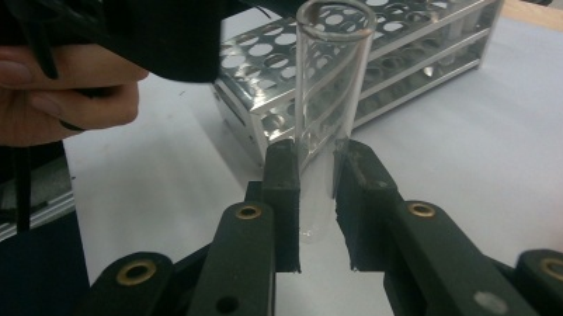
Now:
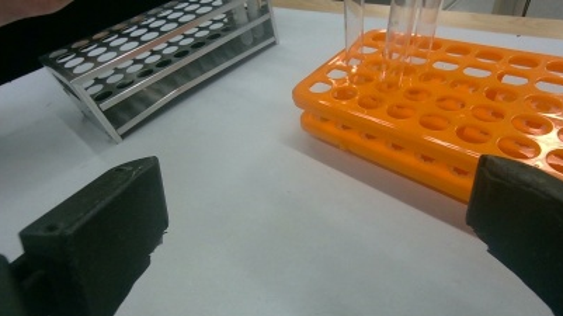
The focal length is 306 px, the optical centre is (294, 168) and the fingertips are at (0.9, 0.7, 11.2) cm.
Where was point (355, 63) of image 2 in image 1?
out of view
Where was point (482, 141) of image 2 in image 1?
out of view
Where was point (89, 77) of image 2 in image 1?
[269, 107]
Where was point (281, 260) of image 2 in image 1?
out of view
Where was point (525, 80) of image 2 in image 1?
out of view
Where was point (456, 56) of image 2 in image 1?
out of view
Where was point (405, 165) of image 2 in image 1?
out of view
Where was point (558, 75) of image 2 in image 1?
out of view
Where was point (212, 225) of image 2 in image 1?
out of view
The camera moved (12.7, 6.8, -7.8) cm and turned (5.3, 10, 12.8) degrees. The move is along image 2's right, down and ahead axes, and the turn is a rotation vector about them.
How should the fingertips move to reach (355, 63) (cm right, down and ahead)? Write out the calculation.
Match in image 1: out of view, so can't triangulate
Estimated depth: about 25.0 cm
Right of the camera = (x - centre x) * depth / focal length = (355 - 294) * 25.0 / 306 = 5.0 cm
Down from the camera = (y - centre y) * depth / focal length = (63 - 168) * 25.0 / 306 = -8.6 cm
From the fingertips = (right, down, depth) - fingertips = (5.0, -8.6, 25.0) - (0.9, 0.7, 11.2) = (4.1, -9.3, 13.8) cm
Between the fingers? no
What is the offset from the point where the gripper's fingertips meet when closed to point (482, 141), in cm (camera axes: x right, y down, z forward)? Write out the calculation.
Match in image 1: out of view, so can't triangulate
Estimated depth: about 17.1 cm
Right of the camera = (x - centre x) * depth / focal length = (482 - 294) * 17.1 / 306 = 10.5 cm
Down from the camera = (y - centre y) * depth / focal length = (141 - 168) * 17.1 / 306 = -1.5 cm
From the fingertips = (right, down, depth) - fingertips = (10.5, -1.5, 17.1) - (0.9, 0.7, 11.2) = (9.6, -2.2, 5.9) cm
Between the fingers? no
